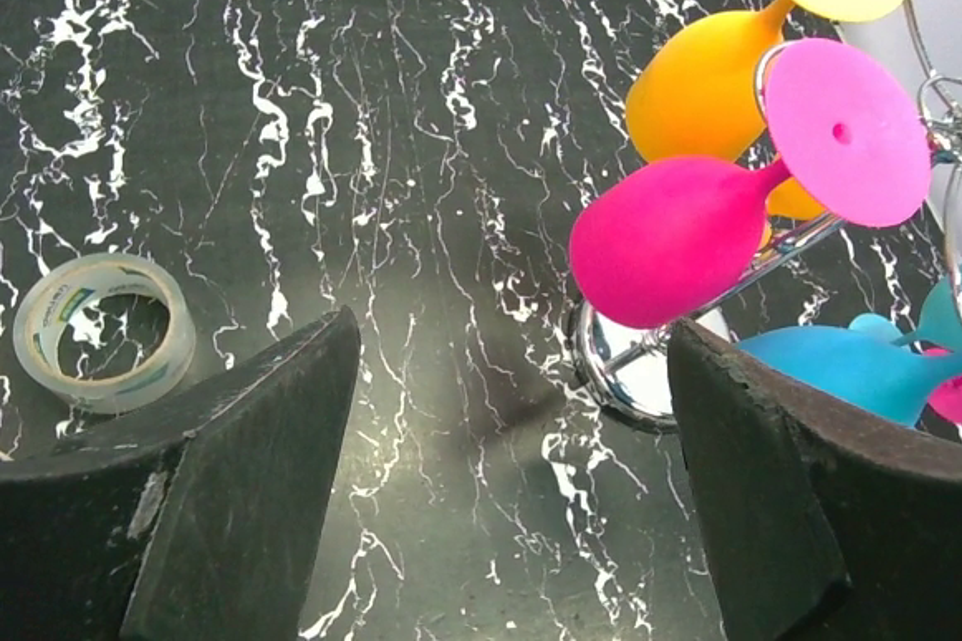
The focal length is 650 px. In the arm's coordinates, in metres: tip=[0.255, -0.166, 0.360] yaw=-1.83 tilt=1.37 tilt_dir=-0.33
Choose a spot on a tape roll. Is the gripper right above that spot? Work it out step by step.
Tape roll: pixel (103, 327)
Spot straight below the gripper: (360, 500)
Gap right in the image ≈ -0.186 m
Gap up in the image ≈ 0.104 m
Image right, in the arm's axes = (cos(yaw), sin(yaw)) = (cos(-1.83), sin(-1.83)) = (-0.256, -0.967)
Image up, in the arm's axes = (-sin(yaw), cos(yaw)) = (0.967, -0.256)
Move = gap right × image right + gap up × image up = -0.186 × (-0.256, -0.967) + 0.104 × (0.967, -0.256) = (0.148, 0.153) m
New position = tip + move = (0.255, -0.166) + (0.148, 0.153) = (0.403, -0.013) m
Distance to move = √(0.148² + 0.153²) = 0.213 m
Lined up (within 0.02 m)? 0.213 ≥ 0.02, so no
